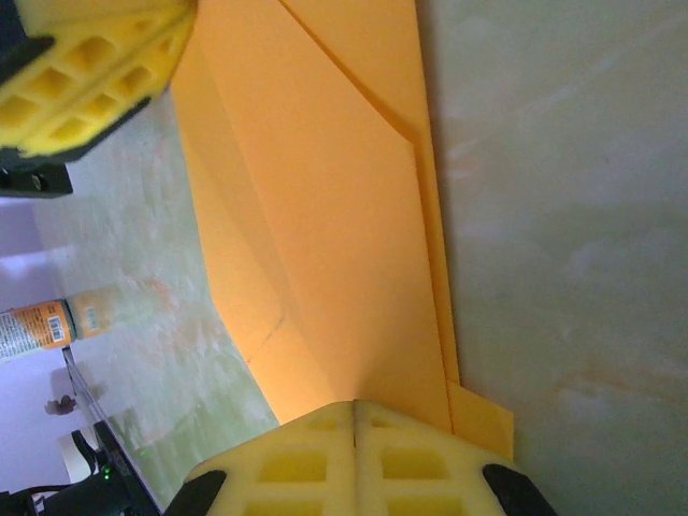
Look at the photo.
Between the surface at (264, 223) and the surface at (229, 371), the object deeper in the scene is the surface at (229, 371).
Measured from the camera, the surface at (68, 369) is 642 mm away.
The range from the camera to the surface at (260, 119) is 97 mm.
Measured from the camera, the closer of the surface at (209, 397) and the surface at (342, 192) is the surface at (342, 192).
